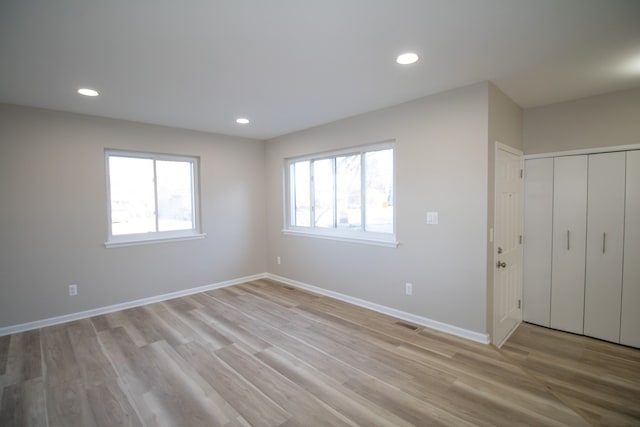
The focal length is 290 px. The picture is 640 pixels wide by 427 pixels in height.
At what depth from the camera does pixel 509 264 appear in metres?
3.33

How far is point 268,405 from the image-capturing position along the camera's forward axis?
2.10 m

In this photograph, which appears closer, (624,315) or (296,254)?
(624,315)

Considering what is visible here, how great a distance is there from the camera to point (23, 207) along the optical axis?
338 cm

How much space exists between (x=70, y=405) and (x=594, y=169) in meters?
5.18

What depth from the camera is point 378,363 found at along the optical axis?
8.57 feet

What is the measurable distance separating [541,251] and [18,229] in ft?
19.9

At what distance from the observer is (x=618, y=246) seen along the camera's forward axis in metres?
3.01

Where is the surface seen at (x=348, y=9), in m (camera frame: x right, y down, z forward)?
(0.17, -1.19, 1.72)

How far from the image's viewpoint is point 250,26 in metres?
1.88

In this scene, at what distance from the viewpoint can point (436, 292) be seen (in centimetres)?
324

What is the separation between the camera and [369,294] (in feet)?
12.9

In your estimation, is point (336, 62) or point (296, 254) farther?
point (296, 254)

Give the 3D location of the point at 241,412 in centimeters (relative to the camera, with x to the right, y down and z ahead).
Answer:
(-54, 138, 204)

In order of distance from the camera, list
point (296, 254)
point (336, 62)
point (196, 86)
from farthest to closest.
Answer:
point (296, 254), point (196, 86), point (336, 62)

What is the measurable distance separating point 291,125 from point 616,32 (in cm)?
348

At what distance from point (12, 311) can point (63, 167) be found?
1.73 meters

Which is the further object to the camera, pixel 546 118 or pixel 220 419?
pixel 546 118

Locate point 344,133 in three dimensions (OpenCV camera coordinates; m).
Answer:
(0.34, -1.13, 4.13)

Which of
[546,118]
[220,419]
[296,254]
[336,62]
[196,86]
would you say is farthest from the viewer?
[296,254]

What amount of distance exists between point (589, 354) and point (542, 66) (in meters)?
2.70

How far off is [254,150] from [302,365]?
12.8 ft

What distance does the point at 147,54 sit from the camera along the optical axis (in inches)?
88.0
